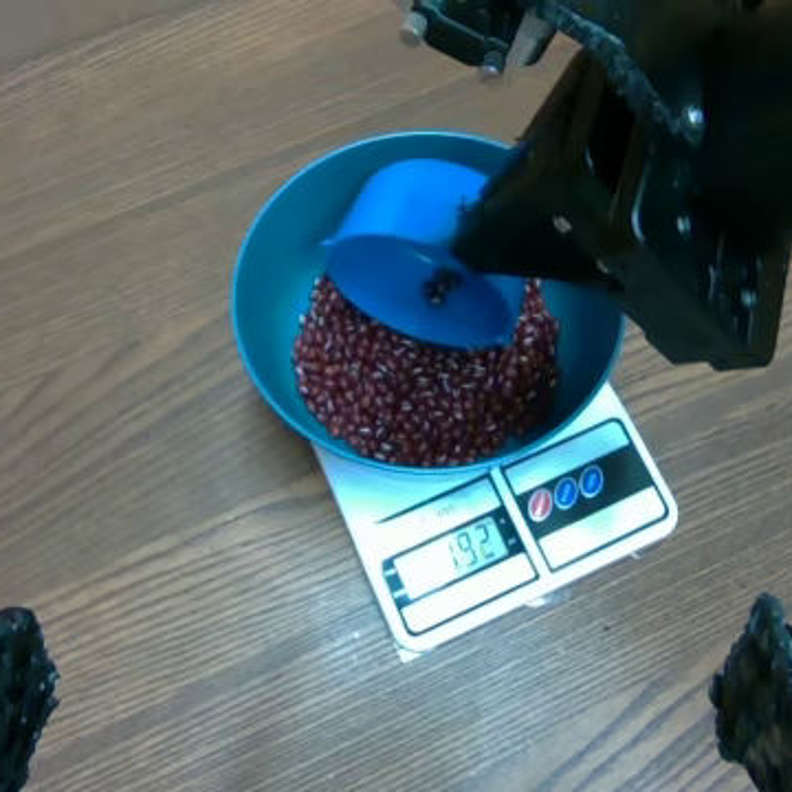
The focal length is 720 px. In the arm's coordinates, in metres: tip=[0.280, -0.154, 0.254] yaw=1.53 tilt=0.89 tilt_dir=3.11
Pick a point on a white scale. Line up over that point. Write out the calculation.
White scale: at (441, 577)
Going straight down, the gripper lands at: (397, 707)
Gap right in the picture ≈ 0.020 m
Gap up in the picture ≈ 0.057 m
Picture right, in the arm's axes = (cos(yaw), sin(yaw)) = (cos(1.53), sin(1.53)) = (0.041, 0.999)
Picture up, in the arm's axes = (-sin(yaw), cos(yaw)) = (-0.999, 0.041)
Move = gap right · picture right + gap up · picture up = 0.020 · (0.041, 0.999) + 0.057 · (-0.999, 0.041) = (-0.056, 0.022) m
New position = tip + move = (0.280, -0.154) + (-0.056, 0.022) = (0.224, -0.132) m
Distance to move = √((-0.056)² + 0.022²) = 0.060 m
Lined up before moving (within 0.02 m)? 0.060 ≥ 0.02, so no
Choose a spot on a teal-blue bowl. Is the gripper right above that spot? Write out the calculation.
Teal-blue bowl: at (269, 287)
Going straight down, the gripper lands at: (397, 707)
Gap right in the picture ≈ -0.061 m
Gap up in the picture ≈ 0.177 m
Picture right, in the arm's axes = (cos(yaw), sin(yaw)) = (cos(1.53), sin(1.53)) = (0.041, 0.999)
Picture up, in the arm's axes = (-sin(yaw), cos(yaw)) = (-0.999, 0.041)
Move = gap right · picture right + gap up · picture up = -0.061 · (0.041, 0.999) + 0.177 · (-0.999, 0.041) = (-0.179, -0.054) m
New position = tip + move = (0.280, -0.154) + (-0.179, -0.054) = (0.101, -0.208) m
Distance to move = √((-0.179)² + (-0.054)²) = 0.187 m
Lined up (within 0.02 m)? 0.187 ≥ 0.02, so no
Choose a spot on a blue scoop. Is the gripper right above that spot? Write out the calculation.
Blue scoop: at (408, 243)
Going straight down, the gripper lands at: (397, 707)
Gap right in the picture ≈ 0.002 m
Gap up in the picture ≈ 0.160 m
Picture right, in the arm's axes = (cos(yaw), sin(yaw)) = (cos(1.53), sin(1.53)) = (0.041, 0.999)
Picture up, in the arm's axes = (-sin(yaw), cos(yaw)) = (-0.999, 0.041)
Move = gap right · picture right + gap up · picture up = 0.002 · (0.041, 0.999) + 0.160 · (-0.999, 0.041) = (-0.160, 0.009) m
New position = tip + move = (0.280, -0.154) + (-0.160, 0.009) = (0.120, -0.145) m
Distance to move = √((-0.160)² + 0.009²) = 0.160 m
Lined up (within 0.02 m)? 0.160 ≥ 0.02, so no
